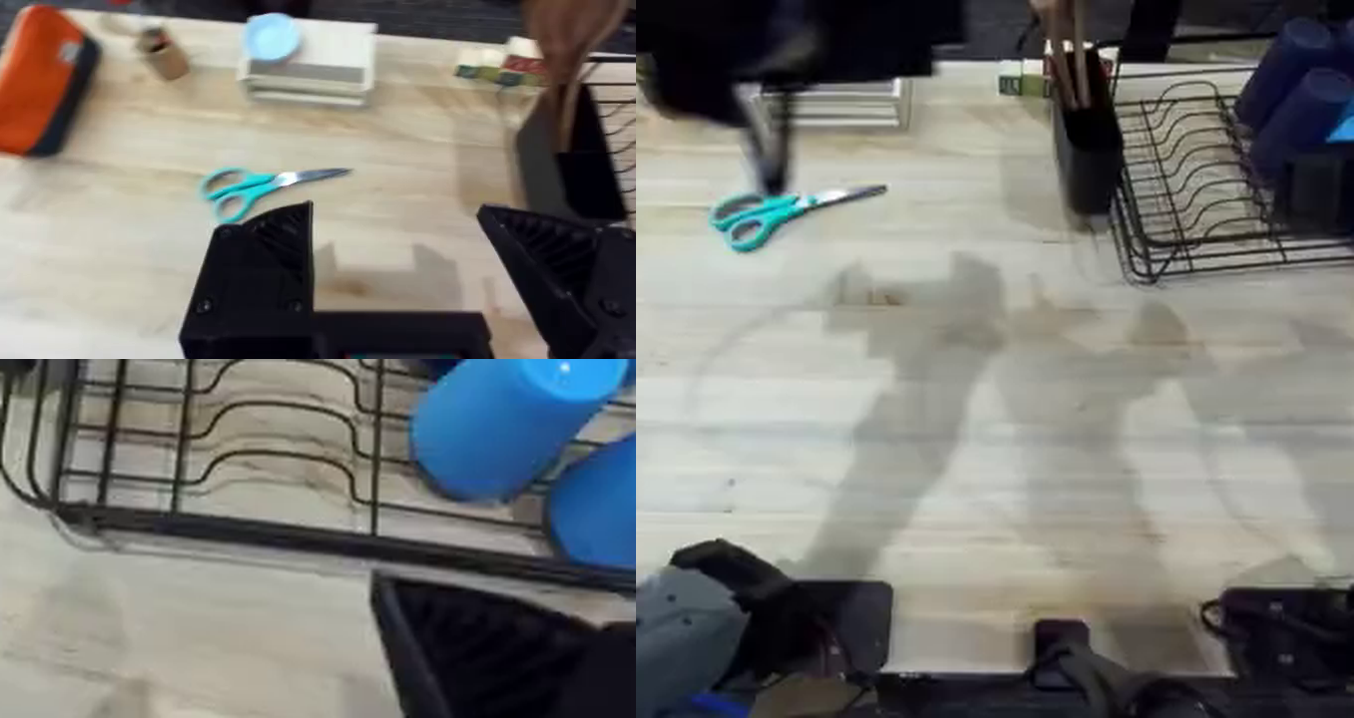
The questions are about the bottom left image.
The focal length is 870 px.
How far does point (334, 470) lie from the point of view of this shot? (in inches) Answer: 19.7 inches.
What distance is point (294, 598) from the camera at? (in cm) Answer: 47.8 centimeters.
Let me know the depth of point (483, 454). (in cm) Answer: 45.1 centimeters.
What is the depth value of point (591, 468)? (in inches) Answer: 18.5 inches.
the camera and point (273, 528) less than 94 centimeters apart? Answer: Yes.
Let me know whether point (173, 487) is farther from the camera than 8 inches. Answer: Yes.
